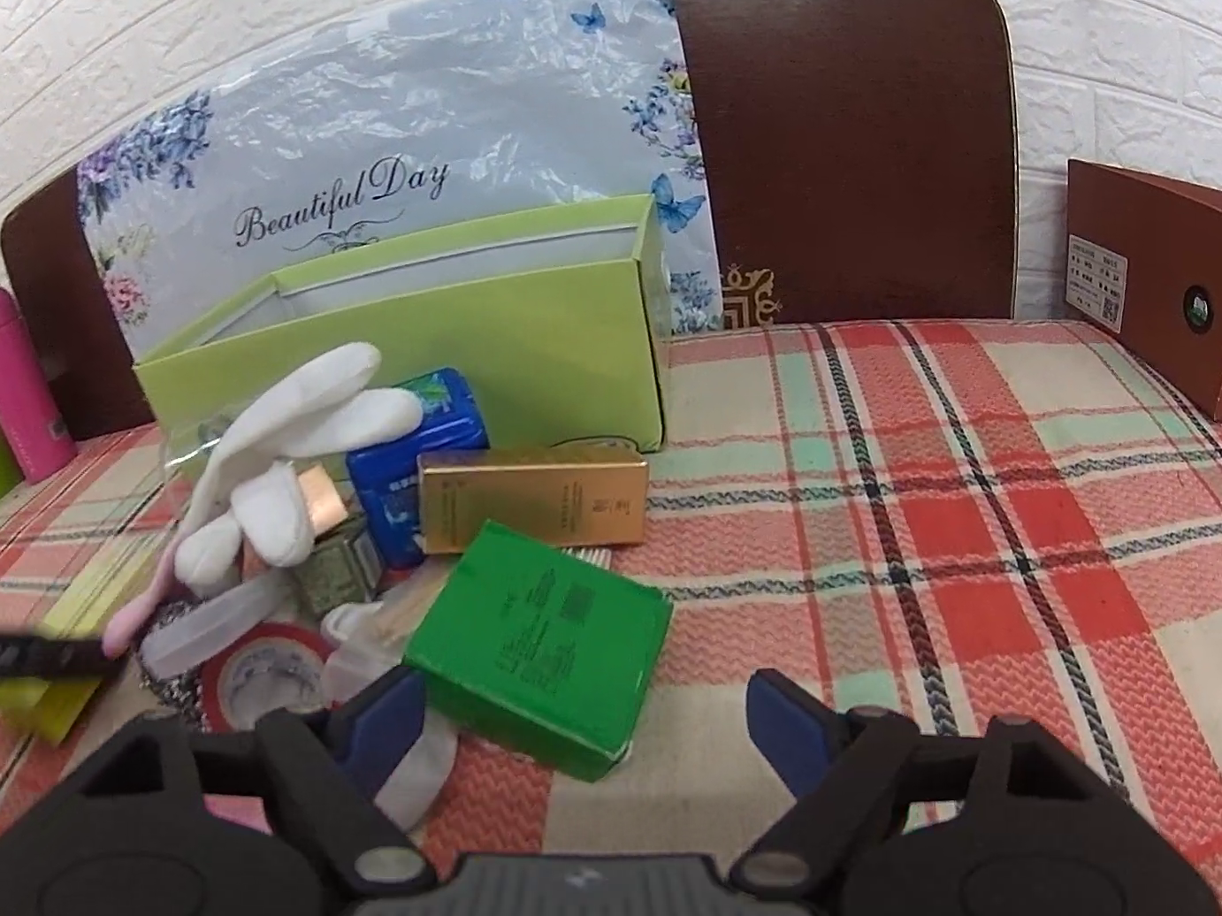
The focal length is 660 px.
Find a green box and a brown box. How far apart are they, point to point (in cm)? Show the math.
Green box: at (538, 647), depth ≈ 17.2 cm
Brown box: at (562, 496), depth ≈ 23.0 cm
Offset in the image plane ≈ 4.2 cm
Depth offset = 23.0 − 17.2 = 5.8 cm
Distance = √(offset in the image plane² + depth offset²) = √(4.2² + 5.8²) = 7.2 cm
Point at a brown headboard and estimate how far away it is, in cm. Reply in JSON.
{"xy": [852, 88], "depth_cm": 30.4}
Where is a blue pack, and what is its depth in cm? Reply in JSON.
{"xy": [381, 472], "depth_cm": 23.2}
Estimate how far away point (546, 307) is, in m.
0.25
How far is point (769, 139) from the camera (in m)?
0.33
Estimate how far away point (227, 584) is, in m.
0.18
